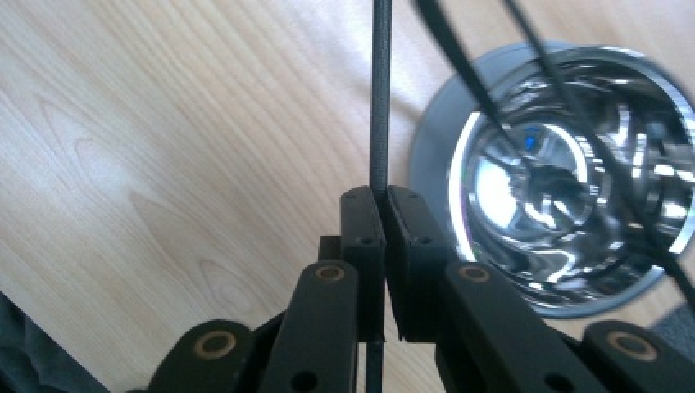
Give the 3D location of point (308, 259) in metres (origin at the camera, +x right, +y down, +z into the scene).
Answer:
(-0.023, 0.039, 0.223)

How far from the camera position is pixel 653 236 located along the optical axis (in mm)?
190

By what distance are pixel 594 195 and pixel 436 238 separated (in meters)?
0.189

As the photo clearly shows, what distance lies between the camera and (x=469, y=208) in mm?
218

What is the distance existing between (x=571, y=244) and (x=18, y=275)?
1.102 feet

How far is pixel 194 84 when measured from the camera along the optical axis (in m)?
0.203

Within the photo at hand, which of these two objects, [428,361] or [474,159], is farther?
[428,361]

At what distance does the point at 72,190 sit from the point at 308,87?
152mm

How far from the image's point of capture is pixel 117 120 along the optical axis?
20.4cm

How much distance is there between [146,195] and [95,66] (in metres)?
0.077

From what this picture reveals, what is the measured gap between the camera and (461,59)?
14.0cm

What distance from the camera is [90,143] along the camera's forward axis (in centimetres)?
20.5

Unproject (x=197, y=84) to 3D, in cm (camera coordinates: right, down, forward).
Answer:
(-8.5, -6.5, 20.4)

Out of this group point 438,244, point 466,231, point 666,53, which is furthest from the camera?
point 666,53

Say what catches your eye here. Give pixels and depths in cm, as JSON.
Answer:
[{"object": "shiny round metal holder", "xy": [564, 187], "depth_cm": 20.4}]

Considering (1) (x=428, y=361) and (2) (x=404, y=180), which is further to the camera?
(1) (x=428, y=361)

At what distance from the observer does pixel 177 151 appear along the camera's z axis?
0.208 m

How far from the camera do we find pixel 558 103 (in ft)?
0.653
